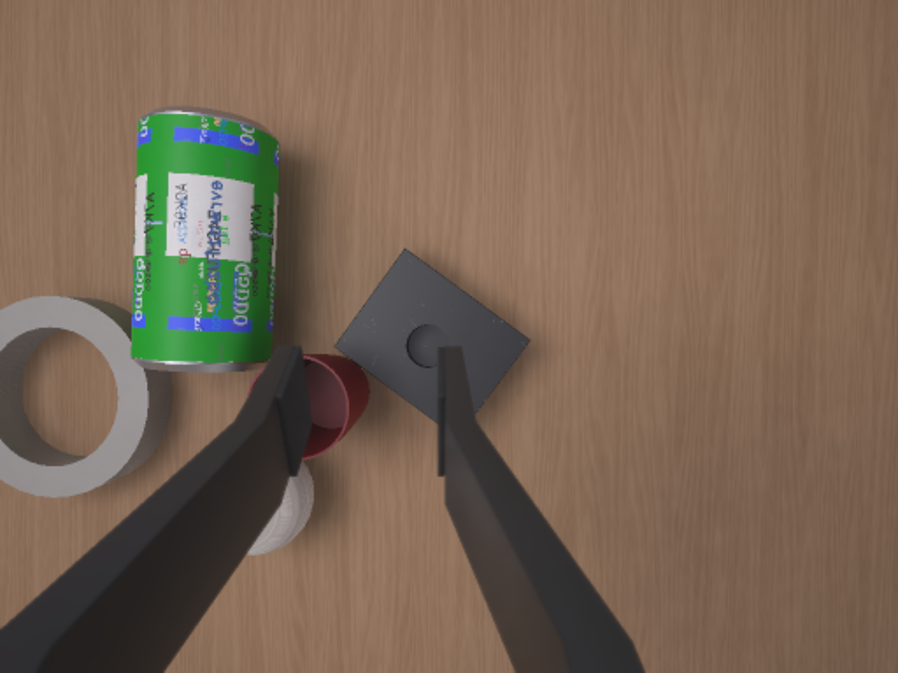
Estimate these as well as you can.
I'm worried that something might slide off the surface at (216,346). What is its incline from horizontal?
36 deg.
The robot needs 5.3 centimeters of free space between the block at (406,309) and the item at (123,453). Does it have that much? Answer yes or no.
Yes.
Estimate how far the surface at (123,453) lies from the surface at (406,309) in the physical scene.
17.2 centimeters.
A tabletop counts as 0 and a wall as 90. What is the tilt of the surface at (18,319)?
0 deg.
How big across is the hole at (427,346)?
2.2 centimeters.
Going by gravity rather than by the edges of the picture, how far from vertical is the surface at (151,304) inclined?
72 deg.
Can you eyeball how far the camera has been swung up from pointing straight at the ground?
4 deg.
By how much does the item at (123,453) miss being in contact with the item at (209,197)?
0.9 centimeters.
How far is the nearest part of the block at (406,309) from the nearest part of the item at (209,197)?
3.3 centimeters.
